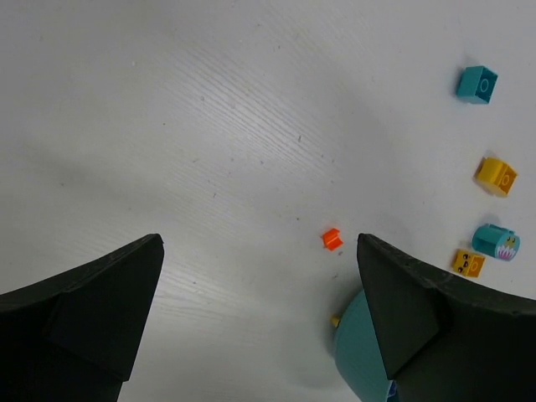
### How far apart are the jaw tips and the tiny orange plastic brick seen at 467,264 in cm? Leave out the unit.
39.0

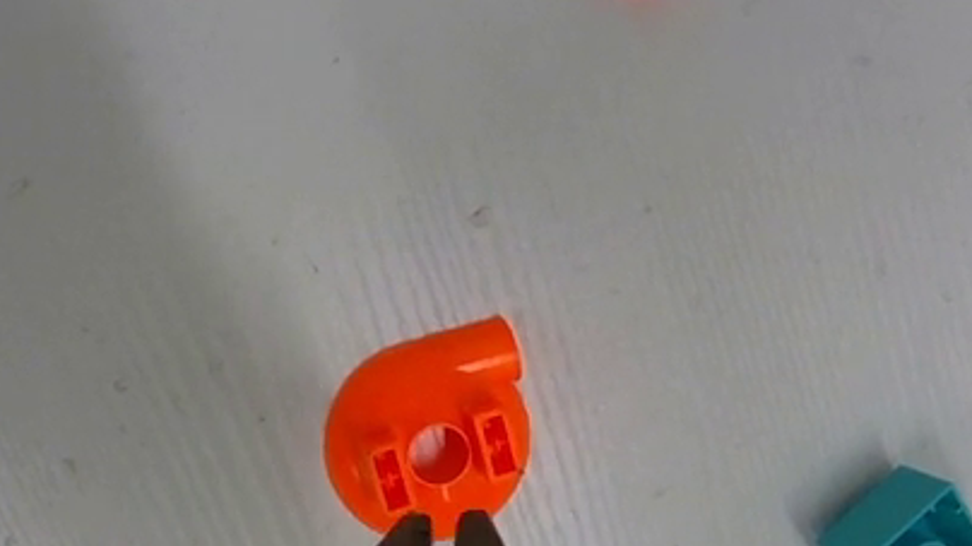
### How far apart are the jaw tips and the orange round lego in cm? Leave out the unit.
6.3

